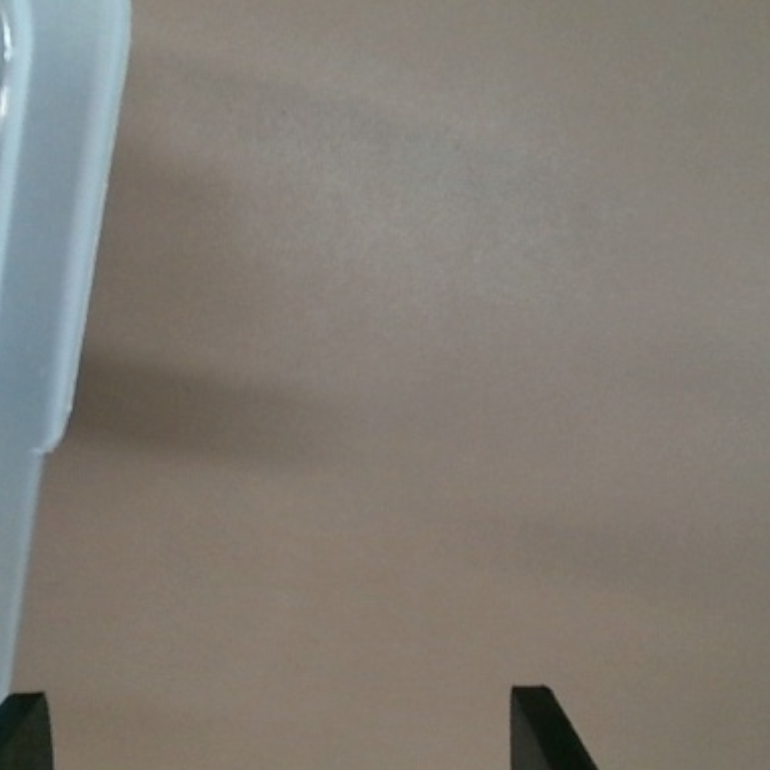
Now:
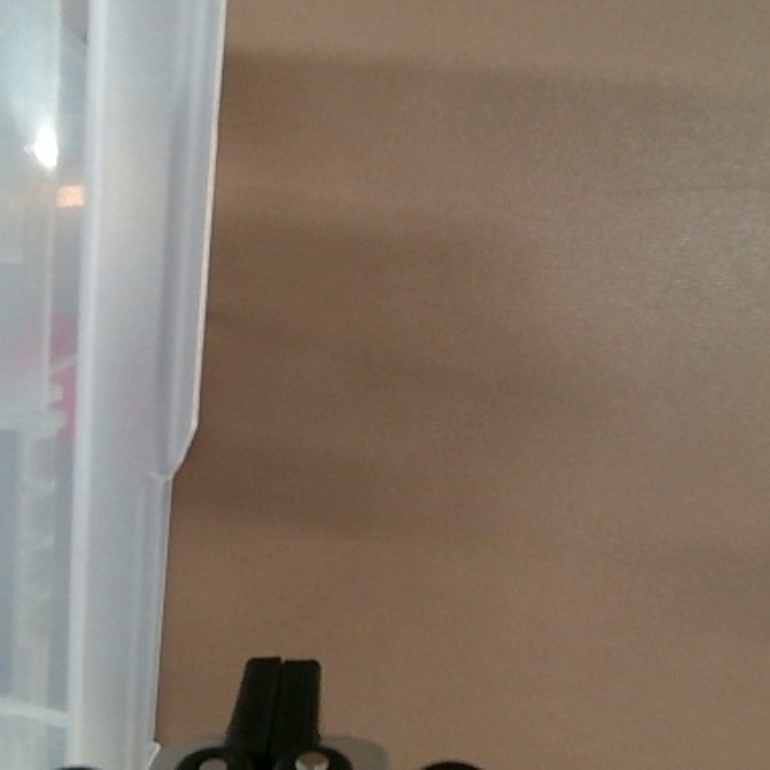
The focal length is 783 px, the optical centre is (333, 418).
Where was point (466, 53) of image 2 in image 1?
out of view
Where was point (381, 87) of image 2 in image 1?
out of view
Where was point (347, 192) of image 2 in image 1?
out of view
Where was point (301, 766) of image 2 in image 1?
on the gripper
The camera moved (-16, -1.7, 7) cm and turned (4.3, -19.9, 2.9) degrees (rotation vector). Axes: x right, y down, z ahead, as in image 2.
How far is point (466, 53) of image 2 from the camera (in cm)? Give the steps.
Match in image 1: out of view, so can't triangulate
Depth ≈ 26.2 cm
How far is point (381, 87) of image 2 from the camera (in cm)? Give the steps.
Match in image 1: out of view, so can't triangulate
Depth ≈ 26.8 cm
